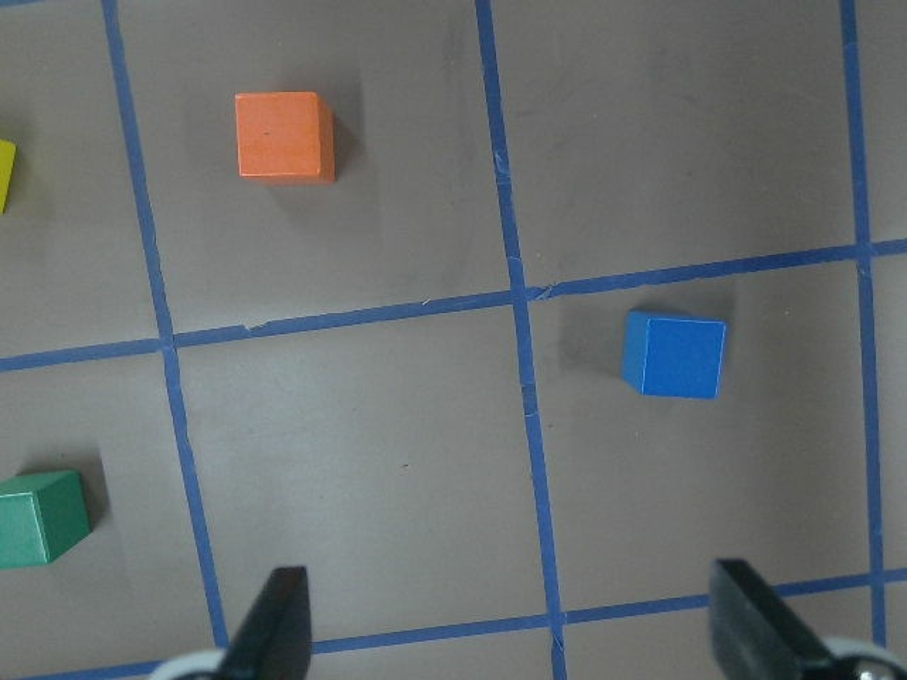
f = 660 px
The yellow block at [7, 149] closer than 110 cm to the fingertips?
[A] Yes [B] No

A

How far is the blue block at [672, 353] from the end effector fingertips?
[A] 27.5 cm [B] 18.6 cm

A

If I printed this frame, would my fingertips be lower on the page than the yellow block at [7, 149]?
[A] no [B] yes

B

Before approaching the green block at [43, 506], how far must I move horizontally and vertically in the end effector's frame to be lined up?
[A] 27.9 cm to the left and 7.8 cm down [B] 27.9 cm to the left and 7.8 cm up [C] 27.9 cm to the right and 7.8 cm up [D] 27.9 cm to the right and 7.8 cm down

A

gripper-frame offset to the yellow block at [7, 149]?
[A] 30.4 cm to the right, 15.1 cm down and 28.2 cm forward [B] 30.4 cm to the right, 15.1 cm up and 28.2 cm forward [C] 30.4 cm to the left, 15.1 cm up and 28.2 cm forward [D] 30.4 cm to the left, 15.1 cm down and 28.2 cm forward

C

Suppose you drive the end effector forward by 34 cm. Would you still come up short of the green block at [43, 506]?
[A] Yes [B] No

B

